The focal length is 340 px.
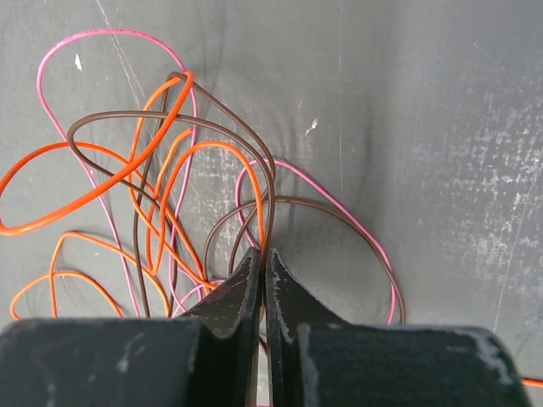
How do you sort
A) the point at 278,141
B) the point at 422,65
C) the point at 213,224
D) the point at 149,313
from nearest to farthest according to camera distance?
the point at 422,65 → the point at 278,141 → the point at 213,224 → the point at 149,313

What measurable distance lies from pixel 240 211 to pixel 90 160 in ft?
0.254

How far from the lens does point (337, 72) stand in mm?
119

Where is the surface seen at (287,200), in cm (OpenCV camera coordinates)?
(0.6, -0.1, 13.9)

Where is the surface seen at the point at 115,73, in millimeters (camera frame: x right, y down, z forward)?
(-69, -57, 151)

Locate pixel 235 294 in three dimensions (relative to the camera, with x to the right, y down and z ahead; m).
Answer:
(-0.010, 0.025, 0.092)

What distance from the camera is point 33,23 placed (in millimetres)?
158

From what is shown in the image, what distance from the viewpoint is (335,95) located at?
0.121m

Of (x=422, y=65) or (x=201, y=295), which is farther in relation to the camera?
(x=201, y=295)

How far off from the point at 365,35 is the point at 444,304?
0.103 metres

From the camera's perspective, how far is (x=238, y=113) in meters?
0.136

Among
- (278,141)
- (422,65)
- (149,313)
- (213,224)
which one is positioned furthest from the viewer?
(149,313)

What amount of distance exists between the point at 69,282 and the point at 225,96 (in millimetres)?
160

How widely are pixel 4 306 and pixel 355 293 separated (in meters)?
0.257

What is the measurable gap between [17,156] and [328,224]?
178 millimetres

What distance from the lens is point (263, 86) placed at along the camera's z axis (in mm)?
129

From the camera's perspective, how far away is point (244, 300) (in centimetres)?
8.8

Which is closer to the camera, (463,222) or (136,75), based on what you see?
(463,222)

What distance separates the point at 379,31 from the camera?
110mm

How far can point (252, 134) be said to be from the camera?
134 millimetres

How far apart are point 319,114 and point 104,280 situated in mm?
157

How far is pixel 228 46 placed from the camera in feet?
0.424
